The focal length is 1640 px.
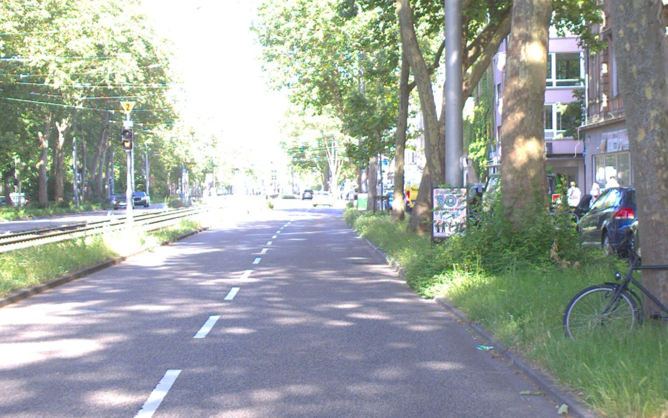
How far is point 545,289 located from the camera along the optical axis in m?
19.2

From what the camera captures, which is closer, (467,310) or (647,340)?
(647,340)

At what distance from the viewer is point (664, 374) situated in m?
11.3

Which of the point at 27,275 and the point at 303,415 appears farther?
the point at 27,275

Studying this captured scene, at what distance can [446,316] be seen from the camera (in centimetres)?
1974

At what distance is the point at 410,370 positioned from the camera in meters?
14.1

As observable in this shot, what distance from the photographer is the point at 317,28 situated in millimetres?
77468

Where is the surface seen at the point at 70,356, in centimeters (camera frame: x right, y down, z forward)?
(-244, 136, 1513)

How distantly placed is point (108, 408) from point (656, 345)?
417 cm

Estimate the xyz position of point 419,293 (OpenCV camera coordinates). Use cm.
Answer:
(127, 126, 2434)

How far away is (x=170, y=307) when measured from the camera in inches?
849

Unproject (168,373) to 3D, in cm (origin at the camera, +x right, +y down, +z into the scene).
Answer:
(-140, 138, 1377)

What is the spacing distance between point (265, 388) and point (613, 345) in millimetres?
2761

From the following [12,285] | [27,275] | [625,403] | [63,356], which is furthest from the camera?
[27,275]

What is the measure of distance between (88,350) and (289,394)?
13.0 feet

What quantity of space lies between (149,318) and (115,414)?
27.2ft

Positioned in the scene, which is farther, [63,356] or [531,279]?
[531,279]

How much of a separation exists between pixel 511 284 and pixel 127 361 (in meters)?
6.47

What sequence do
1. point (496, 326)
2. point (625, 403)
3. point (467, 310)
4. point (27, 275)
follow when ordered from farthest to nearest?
point (27, 275)
point (467, 310)
point (496, 326)
point (625, 403)

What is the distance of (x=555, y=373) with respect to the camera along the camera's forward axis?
1284 centimetres

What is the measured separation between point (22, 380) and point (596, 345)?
4624 mm

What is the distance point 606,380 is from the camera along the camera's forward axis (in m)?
10.9

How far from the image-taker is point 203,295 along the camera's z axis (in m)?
23.8
